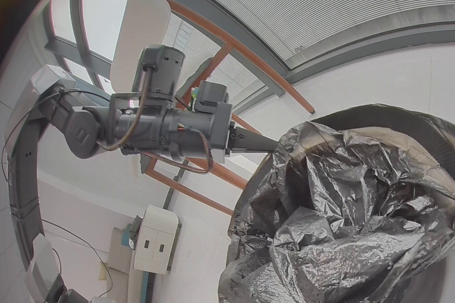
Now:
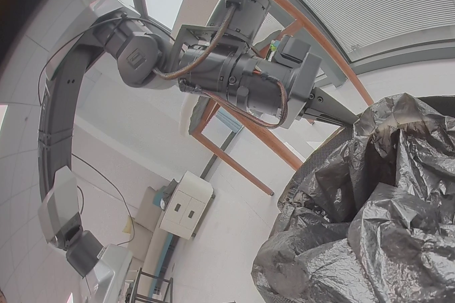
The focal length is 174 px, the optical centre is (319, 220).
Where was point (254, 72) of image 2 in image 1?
[179, 129]
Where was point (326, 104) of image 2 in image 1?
[248, 139]
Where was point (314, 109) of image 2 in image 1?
[237, 147]
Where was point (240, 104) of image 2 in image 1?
[175, 157]
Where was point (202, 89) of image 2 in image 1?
[140, 150]
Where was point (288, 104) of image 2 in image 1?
[211, 152]
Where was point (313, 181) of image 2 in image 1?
[249, 210]
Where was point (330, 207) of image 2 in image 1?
[271, 228]
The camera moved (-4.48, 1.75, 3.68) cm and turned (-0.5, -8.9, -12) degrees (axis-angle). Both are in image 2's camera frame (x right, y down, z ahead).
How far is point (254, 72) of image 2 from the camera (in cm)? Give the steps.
In image 1: (179, 129)
Lens distortion: too large to triangulate
Estimated depth ≈ 14.0 cm
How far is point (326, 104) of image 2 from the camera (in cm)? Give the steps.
In image 1: (248, 139)
Lens distortion: too large to triangulate
Estimated depth ≈ 18.4 cm
